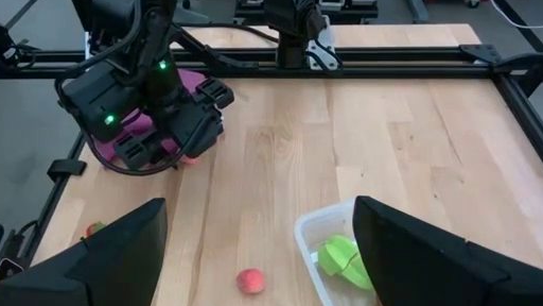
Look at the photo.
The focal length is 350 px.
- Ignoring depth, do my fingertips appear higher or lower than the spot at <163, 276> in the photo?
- In the photo, the fingertips appear higher than the spot at <163, 276>.
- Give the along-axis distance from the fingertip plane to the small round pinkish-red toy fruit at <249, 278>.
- 23.3 centimetres along the approach axis.
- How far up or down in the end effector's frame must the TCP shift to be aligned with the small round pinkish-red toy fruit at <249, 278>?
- Go 22.7 centimetres down.
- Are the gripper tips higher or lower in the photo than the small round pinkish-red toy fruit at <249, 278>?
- In the photo, the gripper tips appear higher than the small round pinkish-red toy fruit at <249, 278>.
